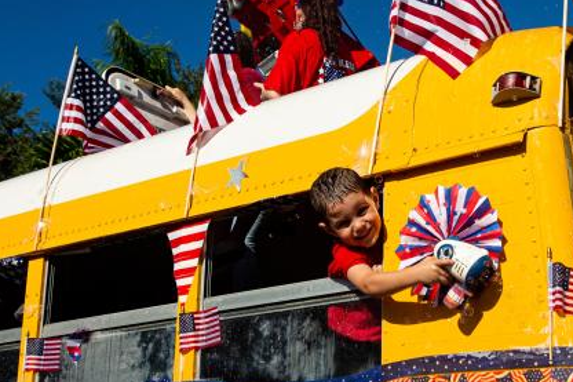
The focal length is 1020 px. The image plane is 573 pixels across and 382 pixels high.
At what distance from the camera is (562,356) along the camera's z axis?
2732 mm

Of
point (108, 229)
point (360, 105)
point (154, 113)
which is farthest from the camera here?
point (154, 113)

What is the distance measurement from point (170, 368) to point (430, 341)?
1.16 metres

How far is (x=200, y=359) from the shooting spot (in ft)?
12.0

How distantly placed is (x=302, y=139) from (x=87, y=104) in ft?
7.28

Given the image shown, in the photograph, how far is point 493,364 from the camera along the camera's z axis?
284 centimetres

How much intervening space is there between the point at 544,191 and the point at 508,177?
13 cm

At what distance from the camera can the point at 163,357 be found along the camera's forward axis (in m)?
3.83

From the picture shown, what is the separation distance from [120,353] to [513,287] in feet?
5.77

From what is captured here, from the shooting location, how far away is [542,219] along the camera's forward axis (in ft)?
9.53

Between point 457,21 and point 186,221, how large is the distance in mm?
1264

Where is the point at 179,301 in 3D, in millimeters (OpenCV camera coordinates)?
(-389, 406, 3779)

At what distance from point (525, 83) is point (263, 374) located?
131 centimetres

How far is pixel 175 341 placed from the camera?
379cm

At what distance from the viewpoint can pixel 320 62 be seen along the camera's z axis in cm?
499

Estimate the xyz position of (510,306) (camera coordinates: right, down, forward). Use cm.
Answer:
(65, 33, 288)

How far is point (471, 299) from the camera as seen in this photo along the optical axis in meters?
2.96

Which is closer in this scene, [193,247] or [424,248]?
[424,248]

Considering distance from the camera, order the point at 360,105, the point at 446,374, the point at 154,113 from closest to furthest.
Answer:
the point at 446,374
the point at 360,105
the point at 154,113

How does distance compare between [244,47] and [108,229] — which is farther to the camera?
[244,47]

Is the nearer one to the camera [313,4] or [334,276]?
[334,276]

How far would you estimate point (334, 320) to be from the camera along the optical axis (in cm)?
334

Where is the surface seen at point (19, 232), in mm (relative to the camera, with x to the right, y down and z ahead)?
(-1172, 188, 4653)
